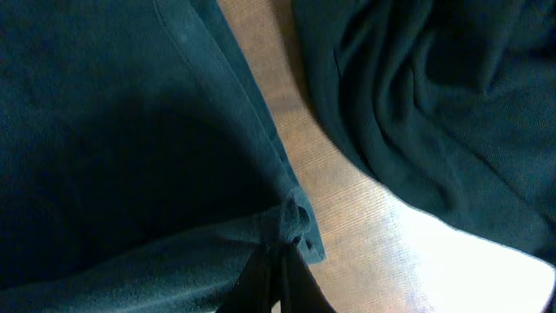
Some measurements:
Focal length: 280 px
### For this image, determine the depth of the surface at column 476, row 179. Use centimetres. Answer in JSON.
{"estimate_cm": 17.9}

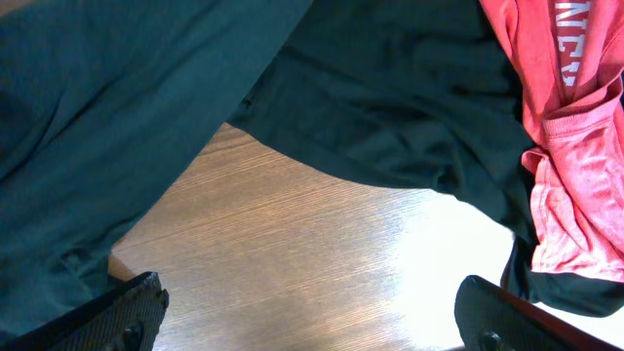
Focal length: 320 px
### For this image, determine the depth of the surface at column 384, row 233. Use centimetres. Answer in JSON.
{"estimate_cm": 36.1}

